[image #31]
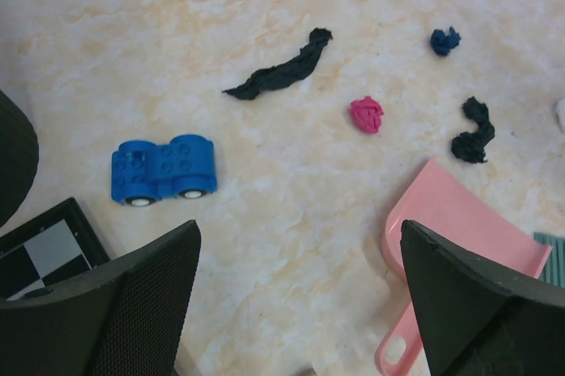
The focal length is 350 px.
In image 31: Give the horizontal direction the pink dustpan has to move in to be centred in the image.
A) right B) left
B

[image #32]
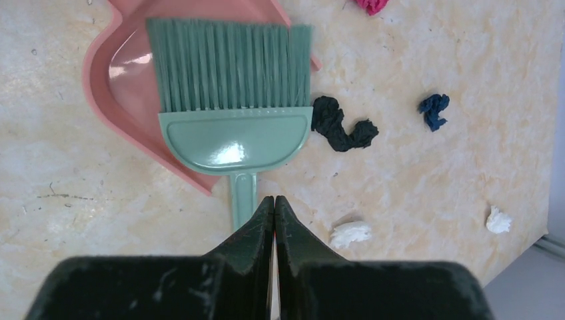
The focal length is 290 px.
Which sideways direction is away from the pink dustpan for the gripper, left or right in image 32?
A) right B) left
A

